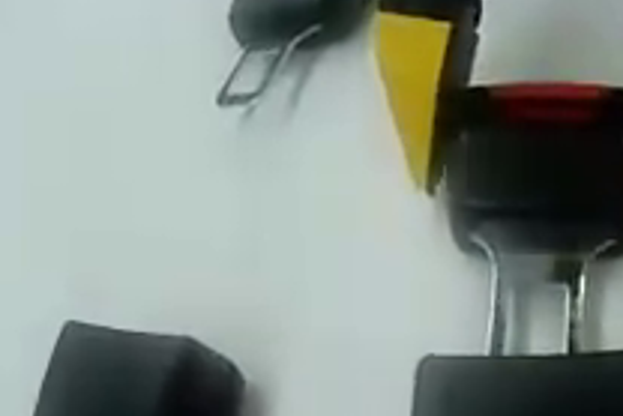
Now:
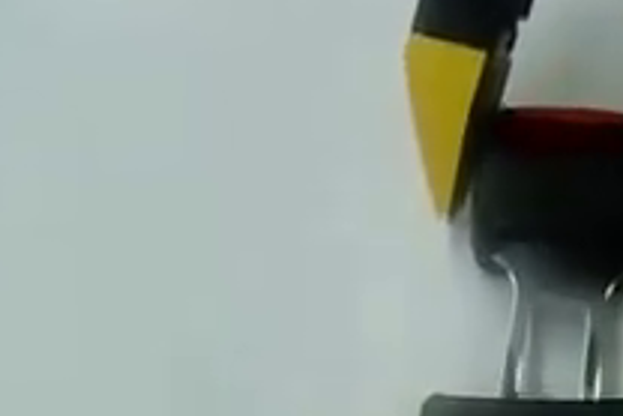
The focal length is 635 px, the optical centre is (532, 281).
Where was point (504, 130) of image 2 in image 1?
moved
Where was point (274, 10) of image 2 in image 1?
[114, 16]
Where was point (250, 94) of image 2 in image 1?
[77, 89]
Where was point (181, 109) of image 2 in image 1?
[33, 106]
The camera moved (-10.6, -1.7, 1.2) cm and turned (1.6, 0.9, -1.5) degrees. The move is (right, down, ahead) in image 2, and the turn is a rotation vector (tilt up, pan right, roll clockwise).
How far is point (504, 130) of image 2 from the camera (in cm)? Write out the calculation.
In image 1: it moved, so can't triangulate
Depth by eye ≈ 16.2 cm
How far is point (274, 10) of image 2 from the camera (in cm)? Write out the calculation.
In image 1: (114, 16)
Lens distortion: too large to triangulate
Depth by eye ≈ 25.0 cm
